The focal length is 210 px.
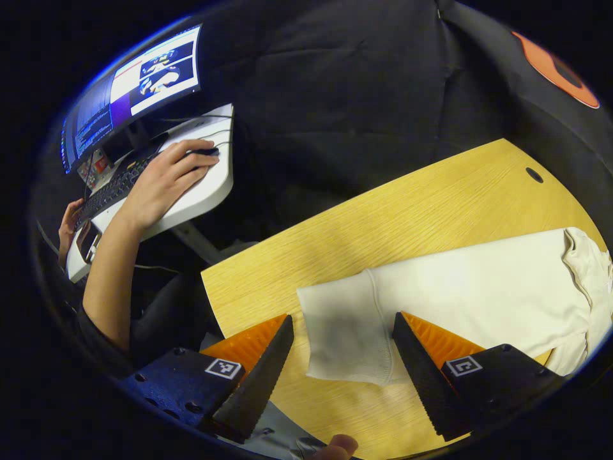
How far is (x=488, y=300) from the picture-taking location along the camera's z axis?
12.2 cm

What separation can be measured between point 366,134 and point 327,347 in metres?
0.706

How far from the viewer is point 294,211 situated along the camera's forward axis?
3.439ft

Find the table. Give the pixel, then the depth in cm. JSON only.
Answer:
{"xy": [398, 217], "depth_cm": 19.8}

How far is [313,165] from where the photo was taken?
30.79 inches

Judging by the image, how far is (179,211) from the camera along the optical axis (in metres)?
0.259

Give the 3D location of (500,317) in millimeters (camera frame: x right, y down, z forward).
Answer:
(175, 94, 108)

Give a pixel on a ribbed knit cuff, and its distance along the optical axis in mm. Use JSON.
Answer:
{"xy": [348, 345], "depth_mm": 134}

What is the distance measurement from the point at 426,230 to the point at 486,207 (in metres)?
0.116

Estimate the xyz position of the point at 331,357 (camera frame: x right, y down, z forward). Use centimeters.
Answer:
(1.4, 11.3, 13.0)

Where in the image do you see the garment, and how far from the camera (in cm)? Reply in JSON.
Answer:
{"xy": [469, 287], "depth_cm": 13.6}

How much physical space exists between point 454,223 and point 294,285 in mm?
186

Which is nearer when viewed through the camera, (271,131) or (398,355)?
(398,355)

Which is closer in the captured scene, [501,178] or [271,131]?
[501,178]

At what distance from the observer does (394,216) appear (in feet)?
0.653

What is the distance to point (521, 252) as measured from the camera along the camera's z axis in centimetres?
13.6

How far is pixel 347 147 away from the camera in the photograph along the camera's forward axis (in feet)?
2.238

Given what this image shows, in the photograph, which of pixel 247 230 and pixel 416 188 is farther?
pixel 247 230

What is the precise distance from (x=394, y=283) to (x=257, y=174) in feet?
2.656

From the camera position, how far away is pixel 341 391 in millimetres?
112
